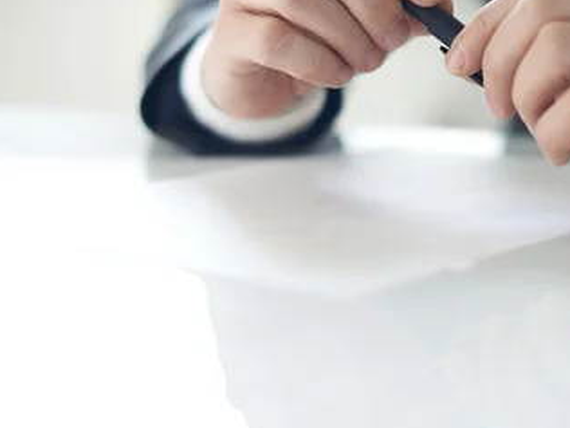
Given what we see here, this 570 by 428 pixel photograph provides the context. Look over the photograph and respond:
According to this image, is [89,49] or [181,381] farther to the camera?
[89,49]

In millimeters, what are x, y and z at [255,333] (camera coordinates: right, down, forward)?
(-9, 36, 324)

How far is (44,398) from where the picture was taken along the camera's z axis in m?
0.28

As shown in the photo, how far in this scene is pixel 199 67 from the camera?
27.4 inches

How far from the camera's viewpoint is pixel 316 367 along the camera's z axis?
293 mm

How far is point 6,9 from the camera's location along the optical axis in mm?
1507

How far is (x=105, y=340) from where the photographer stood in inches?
12.8

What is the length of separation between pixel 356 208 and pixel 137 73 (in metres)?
1.08

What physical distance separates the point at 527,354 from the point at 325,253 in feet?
0.44

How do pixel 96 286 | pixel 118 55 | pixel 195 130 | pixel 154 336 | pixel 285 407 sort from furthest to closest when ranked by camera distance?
1. pixel 118 55
2. pixel 195 130
3. pixel 96 286
4. pixel 154 336
5. pixel 285 407

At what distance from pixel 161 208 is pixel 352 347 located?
0.73 ft

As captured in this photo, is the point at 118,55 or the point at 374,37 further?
the point at 118,55

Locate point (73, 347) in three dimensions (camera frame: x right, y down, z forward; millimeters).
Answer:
(-62, 39, 319)

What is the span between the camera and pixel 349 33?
55 cm

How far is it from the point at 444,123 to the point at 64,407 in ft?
3.63

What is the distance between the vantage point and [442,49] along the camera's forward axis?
0.49 meters

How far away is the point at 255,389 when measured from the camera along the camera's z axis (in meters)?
0.28

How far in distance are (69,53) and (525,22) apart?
117cm

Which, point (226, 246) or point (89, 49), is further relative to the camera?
point (89, 49)

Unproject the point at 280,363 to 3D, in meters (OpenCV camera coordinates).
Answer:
(0.00, 0.04, 0.30)

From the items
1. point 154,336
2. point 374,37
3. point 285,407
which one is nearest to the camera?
point 285,407

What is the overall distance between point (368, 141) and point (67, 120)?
0.82ft

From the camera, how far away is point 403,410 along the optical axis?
0.86 ft
